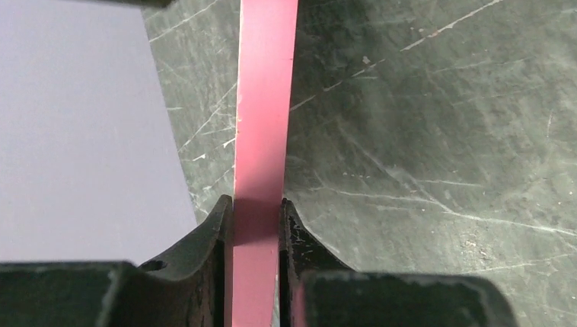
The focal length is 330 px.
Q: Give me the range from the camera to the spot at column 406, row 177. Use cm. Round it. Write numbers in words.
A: thirty-four centimetres
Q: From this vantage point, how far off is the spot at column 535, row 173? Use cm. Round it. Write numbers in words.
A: twenty-seven centimetres
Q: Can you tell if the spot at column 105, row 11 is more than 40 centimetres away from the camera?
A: yes
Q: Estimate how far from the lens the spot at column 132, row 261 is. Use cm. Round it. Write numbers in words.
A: fifty-six centimetres
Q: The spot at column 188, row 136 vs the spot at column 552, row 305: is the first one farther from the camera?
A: yes
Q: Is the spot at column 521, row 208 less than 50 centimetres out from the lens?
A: yes
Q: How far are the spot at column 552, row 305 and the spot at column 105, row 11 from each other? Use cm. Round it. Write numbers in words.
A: eighty centimetres
